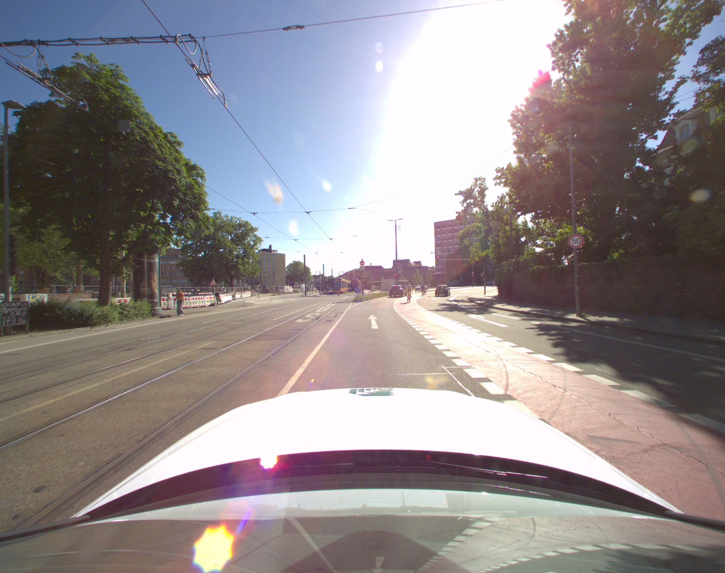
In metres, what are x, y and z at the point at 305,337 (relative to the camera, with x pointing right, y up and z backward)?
(-1.90, -1.60, -8.29)

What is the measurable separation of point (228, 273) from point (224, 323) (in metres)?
63.0

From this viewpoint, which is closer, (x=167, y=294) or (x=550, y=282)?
(x=550, y=282)

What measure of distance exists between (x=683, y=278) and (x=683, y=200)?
380 cm

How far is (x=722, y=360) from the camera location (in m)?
5.21

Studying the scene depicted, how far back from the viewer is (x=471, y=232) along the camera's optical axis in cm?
3770

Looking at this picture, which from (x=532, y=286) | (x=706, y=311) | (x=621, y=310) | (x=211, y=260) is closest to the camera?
(x=706, y=311)

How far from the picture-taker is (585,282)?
14460 mm

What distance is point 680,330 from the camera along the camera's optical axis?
7.99 m

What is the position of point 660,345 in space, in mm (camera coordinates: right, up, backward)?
(7147, -1455, -6623)

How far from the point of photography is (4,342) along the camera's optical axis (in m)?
9.36

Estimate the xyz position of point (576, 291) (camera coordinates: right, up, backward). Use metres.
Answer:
(11.64, -0.37, -15.12)

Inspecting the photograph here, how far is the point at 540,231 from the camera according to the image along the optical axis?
32384mm

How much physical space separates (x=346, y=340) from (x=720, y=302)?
12.4 m

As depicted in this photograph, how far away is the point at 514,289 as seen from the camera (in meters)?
22.2

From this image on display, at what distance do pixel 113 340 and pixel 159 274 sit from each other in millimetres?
10963

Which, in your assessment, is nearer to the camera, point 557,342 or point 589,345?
point 589,345

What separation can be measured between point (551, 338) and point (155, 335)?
1285cm

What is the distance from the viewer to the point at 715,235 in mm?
8750

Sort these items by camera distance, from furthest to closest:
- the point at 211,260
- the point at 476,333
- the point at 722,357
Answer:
1. the point at 211,260
2. the point at 476,333
3. the point at 722,357

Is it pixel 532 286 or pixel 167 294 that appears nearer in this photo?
pixel 532 286

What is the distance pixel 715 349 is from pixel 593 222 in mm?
14320

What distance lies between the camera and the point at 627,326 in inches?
359
